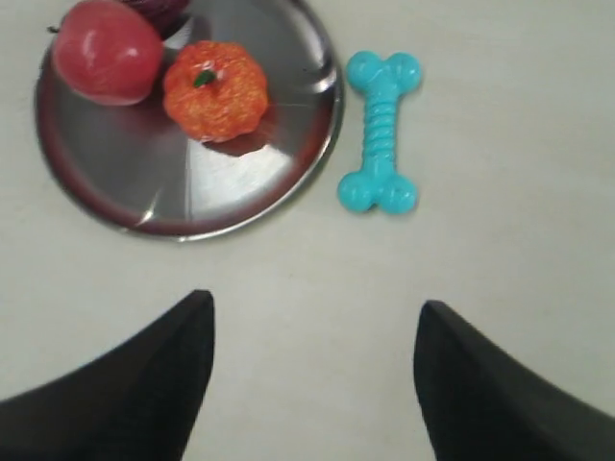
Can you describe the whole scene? A round, shiny metal plate sits at the upper left of a pale tabletop, holding a red apple-like item, an orange pumpkin-like item and part of a dark reddish item. A turquoise toy bone lies just to the right of the plate. Two dark gripper fingers reach in from the bottom corners, with nothing held between them.
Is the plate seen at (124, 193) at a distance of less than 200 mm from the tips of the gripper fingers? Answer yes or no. no
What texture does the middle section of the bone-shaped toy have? Twisted, ridged grooves
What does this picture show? A robot gripper's dark fingers are over a pale surface with a turquoise toy bone and a shiny metal plate holding fruit- or vegetable-like items.
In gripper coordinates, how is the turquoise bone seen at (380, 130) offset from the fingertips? right by 59 mm, up by 3 mm, forward by 269 mm
